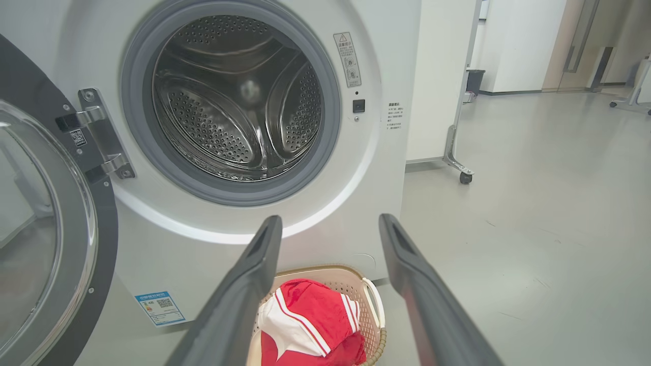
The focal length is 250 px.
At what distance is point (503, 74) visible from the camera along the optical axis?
103.32 inches

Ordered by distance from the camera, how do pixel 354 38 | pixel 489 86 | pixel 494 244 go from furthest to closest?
pixel 489 86 → pixel 494 244 → pixel 354 38

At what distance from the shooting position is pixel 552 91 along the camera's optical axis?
282.9 cm

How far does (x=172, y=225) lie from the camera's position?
419mm

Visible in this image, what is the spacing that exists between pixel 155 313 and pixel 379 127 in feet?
1.902

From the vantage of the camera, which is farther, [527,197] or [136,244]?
[527,197]

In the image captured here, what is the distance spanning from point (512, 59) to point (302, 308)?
3.367 metres

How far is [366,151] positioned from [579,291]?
67.0 centimetres

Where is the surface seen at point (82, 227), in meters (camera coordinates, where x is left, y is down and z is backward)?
(0.267, 0.036, -0.259)

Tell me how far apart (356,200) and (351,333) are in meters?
0.232

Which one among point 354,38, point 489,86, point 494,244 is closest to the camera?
point 354,38

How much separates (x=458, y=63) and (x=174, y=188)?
1.097m

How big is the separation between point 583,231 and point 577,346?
478mm

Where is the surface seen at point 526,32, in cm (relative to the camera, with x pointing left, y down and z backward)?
(-206.2, -167.9, -244.7)

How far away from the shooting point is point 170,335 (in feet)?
1.757

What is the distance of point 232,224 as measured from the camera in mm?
446

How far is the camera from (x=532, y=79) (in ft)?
8.893

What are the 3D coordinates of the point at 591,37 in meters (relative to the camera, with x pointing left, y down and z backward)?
(-2.971, -1.778, -2.577)

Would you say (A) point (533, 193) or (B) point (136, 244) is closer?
(B) point (136, 244)

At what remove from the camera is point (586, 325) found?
516 mm

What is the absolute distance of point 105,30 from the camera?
28.8 cm

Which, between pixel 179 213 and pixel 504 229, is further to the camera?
pixel 504 229

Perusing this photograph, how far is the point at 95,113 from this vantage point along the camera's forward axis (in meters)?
0.320
